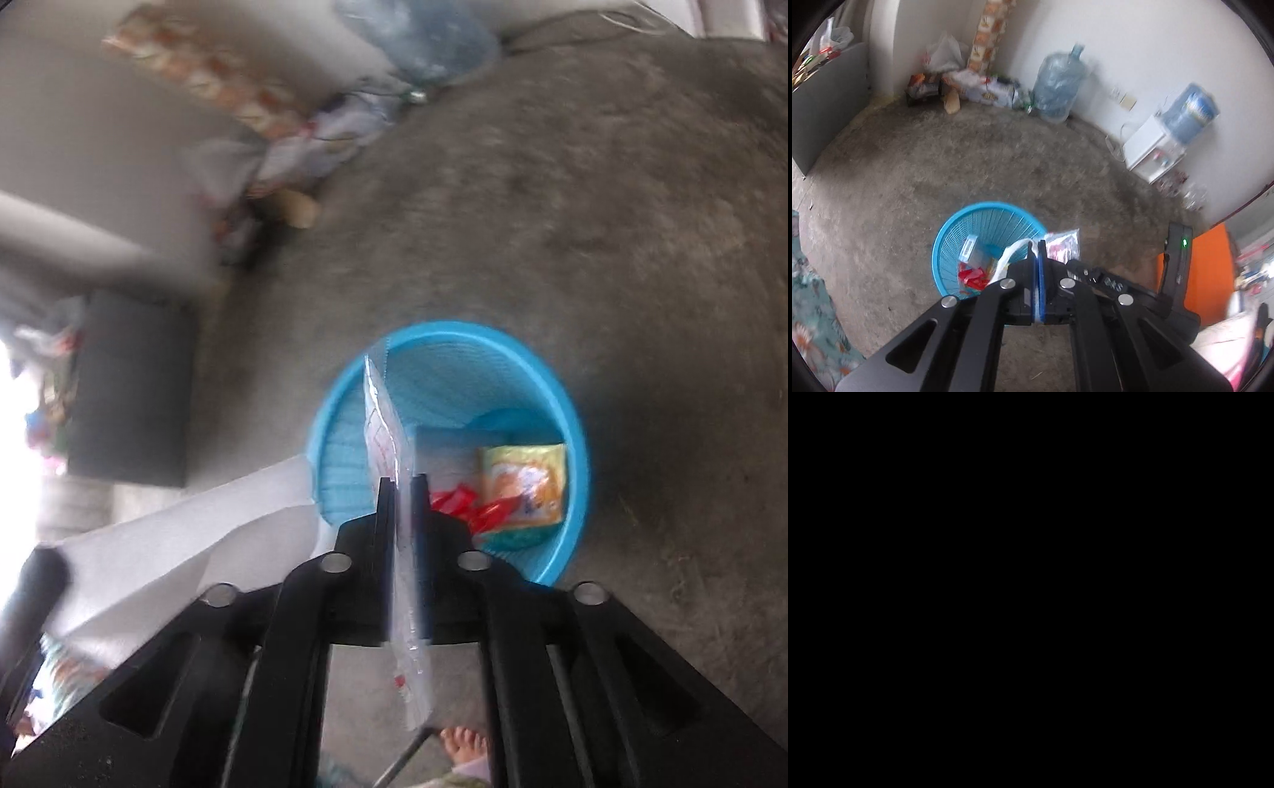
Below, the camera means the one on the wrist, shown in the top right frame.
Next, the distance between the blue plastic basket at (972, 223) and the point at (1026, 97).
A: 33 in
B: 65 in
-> A
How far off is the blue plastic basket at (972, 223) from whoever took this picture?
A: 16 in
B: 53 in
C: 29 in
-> A
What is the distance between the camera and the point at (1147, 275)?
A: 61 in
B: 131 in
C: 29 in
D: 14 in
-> C
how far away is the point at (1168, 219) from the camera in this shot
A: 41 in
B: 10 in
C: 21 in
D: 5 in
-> A
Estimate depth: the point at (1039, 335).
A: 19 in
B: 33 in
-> A
